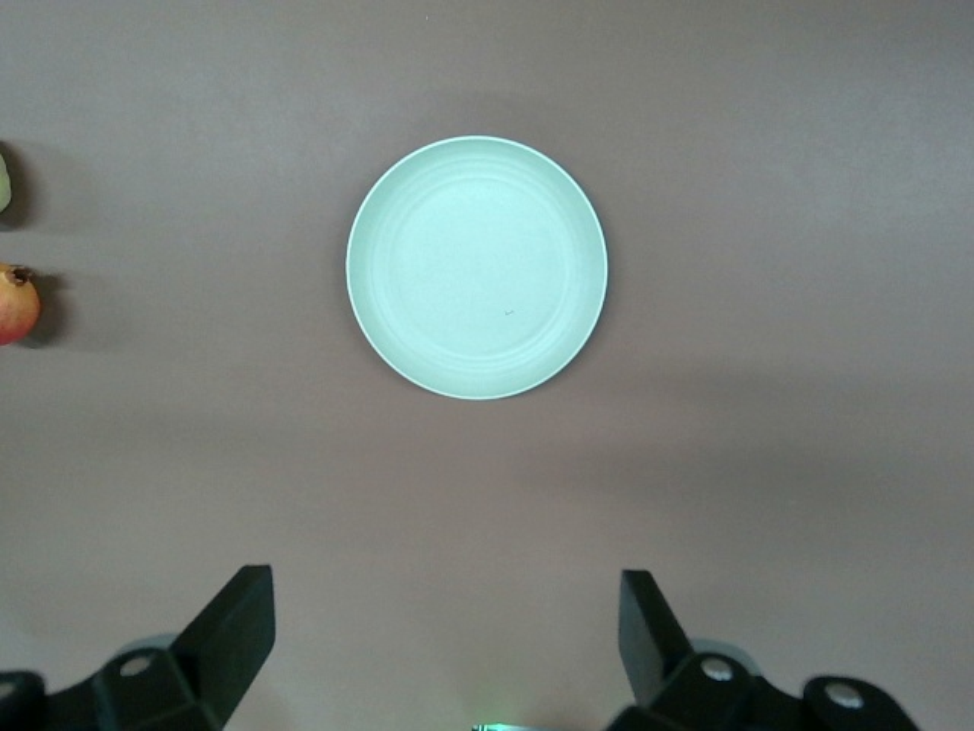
Could you estimate how far the plate at column 478, row 262 is from the fingertips of the gripper?
(a) 39 centimeters (b) 25 centimeters
Answer:
(a)
